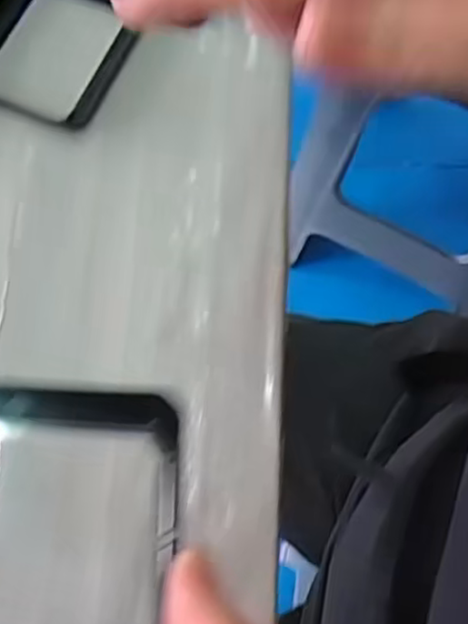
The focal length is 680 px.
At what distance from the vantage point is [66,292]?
288 mm

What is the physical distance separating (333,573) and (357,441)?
0.308 feet

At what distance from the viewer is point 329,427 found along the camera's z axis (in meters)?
0.42

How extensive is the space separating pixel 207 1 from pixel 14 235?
14.9 cm

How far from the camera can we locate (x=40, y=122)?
1.049 feet

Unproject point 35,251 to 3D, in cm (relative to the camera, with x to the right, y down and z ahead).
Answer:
(-8.6, -2.5, 29.2)

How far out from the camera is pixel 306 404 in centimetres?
42.8

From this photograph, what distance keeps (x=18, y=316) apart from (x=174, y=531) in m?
0.16

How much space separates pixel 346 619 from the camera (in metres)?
0.31

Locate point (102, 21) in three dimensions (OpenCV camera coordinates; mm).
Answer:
(-67, -143, 358)

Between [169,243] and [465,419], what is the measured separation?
0.601 feet

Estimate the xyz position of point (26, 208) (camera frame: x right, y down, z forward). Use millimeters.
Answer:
(-90, -44, 296)

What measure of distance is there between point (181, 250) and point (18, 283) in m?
0.07

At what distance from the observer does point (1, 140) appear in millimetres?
311

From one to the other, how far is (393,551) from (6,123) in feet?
0.89

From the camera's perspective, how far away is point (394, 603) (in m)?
0.31

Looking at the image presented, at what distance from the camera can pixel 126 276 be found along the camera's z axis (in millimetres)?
292

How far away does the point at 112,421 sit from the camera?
15.7 cm
